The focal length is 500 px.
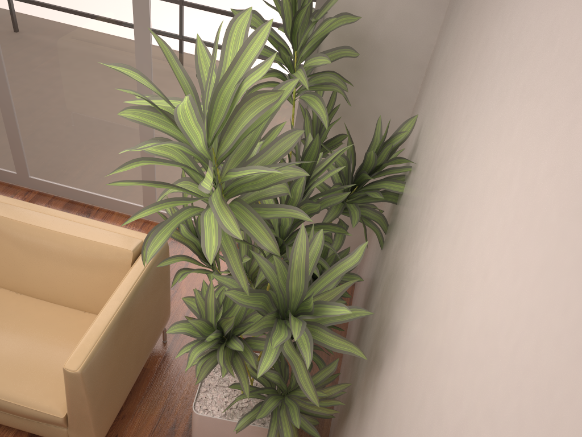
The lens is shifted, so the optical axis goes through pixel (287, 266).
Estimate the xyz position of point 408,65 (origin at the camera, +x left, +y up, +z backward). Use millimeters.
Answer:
(-656, 1093, -2716)

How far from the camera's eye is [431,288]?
50.3 inches

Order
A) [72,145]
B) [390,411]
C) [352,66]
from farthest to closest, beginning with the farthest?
1. [72,145]
2. [352,66]
3. [390,411]

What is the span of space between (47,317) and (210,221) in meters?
1.50

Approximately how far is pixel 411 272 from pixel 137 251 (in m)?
1.39

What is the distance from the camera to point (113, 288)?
8.20 feet

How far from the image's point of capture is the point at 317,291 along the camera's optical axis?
1669mm

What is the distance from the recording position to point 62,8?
2.92 meters

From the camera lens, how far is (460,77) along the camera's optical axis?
1654 mm

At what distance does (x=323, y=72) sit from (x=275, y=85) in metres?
0.26

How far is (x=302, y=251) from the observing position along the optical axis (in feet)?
4.76

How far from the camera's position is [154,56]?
2990 mm

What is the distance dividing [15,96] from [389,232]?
269 cm

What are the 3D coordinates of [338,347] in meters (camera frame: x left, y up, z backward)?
(-0.17, -0.26, -1.64)

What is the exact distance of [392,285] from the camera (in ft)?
6.29

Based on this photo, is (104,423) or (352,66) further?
(352,66)

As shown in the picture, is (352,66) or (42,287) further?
(352,66)

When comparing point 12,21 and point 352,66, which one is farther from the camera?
point 12,21

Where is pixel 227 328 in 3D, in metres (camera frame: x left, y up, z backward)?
(0.22, -0.22, -1.83)

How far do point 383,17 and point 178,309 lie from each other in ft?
6.82

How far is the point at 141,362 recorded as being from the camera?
2.63 meters

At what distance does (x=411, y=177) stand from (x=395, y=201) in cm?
29

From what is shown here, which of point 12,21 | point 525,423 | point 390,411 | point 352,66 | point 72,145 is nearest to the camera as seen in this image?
point 525,423
